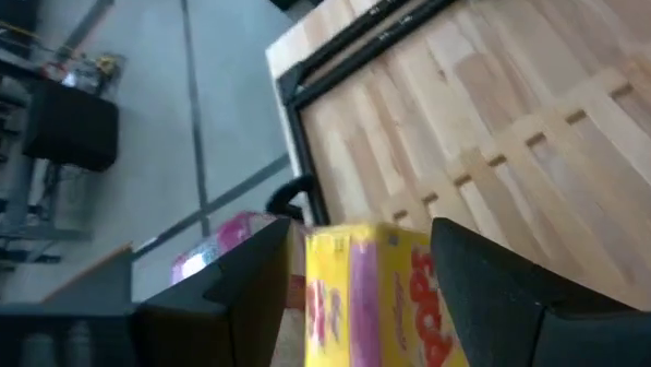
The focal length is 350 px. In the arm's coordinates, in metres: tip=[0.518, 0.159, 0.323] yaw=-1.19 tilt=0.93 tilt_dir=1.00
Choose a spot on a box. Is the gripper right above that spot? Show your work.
Box: pixel (364, 295)
Where the gripper would land: (547, 283)
Gap right in the image: about -0.019 m
Gap up in the image: about -0.016 m
Image right, in the arm's axes = (cos(yaw), sin(yaw)) = (cos(-1.19), sin(-1.19)) = (0.372, -0.928)
Image up, in the arm's axes = (-sin(yaw), cos(yaw)) = (0.928, 0.372)
Move = gap right * image right + gap up * image up = -0.019 * (0.372, -0.928) + (-0.016) * (0.928, 0.372) = (-0.022, 0.012) m
Goal = tip + move = (0.518, 0.159) + (-0.022, 0.012) = (0.496, 0.171) m
Length of the move = sqrt((-0.022)^2 + 0.012^2) = 0.025 m
Lined up (within 0.02 m)? 0.025 >= 0.02, so no
